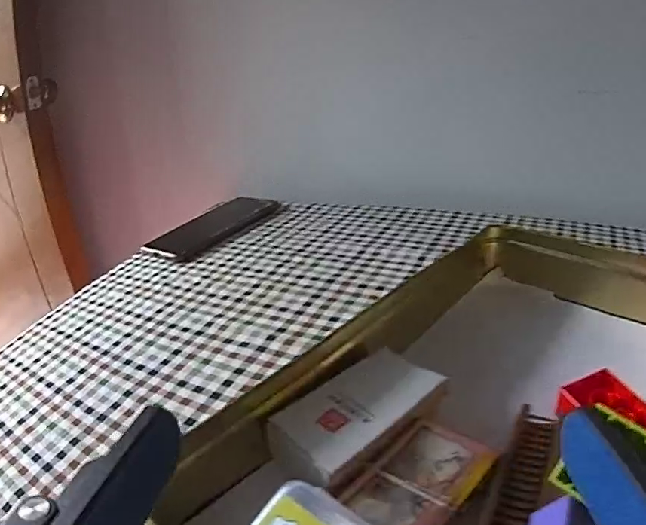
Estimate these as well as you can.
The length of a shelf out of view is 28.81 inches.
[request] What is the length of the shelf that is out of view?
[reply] The shelf is 28.81 inches long.
[request] Is the brown comb @ x=522, y=487 more in the foreground than the white card box @ x=360, y=419?
[reply] yes
[request] How far back is the gold tin tray @ x=624, y=261 relative to the picture card pack @ x=428, y=480, as seen by the camera in metres?
[reply] 0.086m
[request] Work out whether the surface at x=170, y=80 or the surface at x=171, y=497 is the more distant one.
[reply] the surface at x=170, y=80
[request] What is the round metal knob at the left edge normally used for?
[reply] Opening and closing the door
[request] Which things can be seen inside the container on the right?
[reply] It holds a white box, a flat pack with pictures, a brown ridged item, a red block and some other colourful pieces.
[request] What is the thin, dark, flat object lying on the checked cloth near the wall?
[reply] A smartphone
